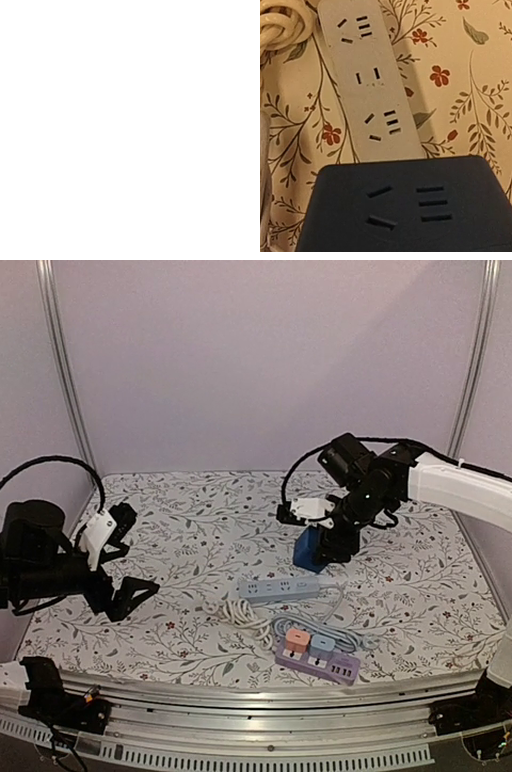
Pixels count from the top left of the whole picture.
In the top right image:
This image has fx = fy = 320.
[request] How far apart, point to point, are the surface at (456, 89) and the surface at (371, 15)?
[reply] 89 millimeters
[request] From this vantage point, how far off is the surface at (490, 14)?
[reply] 252 millimeters
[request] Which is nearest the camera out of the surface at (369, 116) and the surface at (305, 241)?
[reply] The surface at (305, 241)
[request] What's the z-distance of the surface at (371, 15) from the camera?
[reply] 215 millimeters
